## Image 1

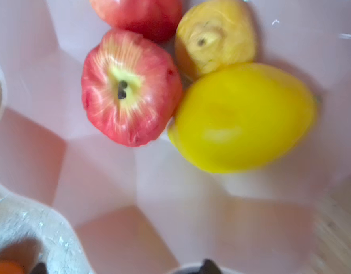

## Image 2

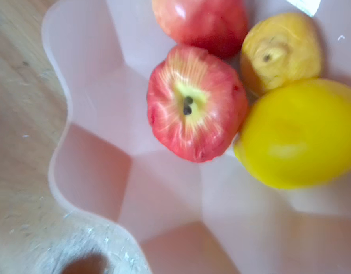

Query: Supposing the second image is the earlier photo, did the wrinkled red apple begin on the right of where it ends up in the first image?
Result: Yes.
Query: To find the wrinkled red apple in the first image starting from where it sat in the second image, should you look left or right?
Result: Left.
